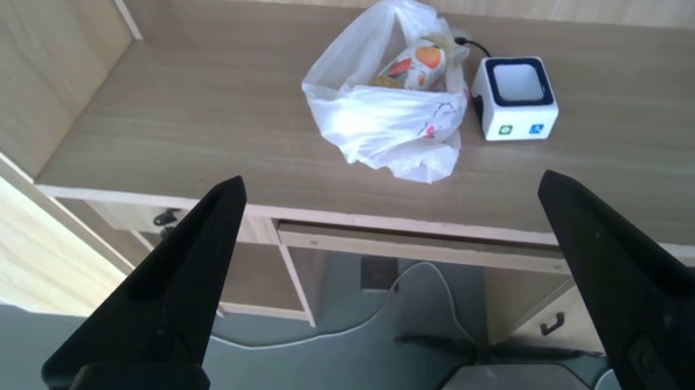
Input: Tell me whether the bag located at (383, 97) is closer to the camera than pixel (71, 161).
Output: yes
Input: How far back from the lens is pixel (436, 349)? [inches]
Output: Looks like 41.5 inches.
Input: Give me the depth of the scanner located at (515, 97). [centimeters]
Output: It's roughly 53.2 centimeters from the lens.
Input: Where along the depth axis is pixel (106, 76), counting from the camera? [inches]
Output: 25.4 inches or so.
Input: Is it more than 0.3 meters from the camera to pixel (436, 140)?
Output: yes
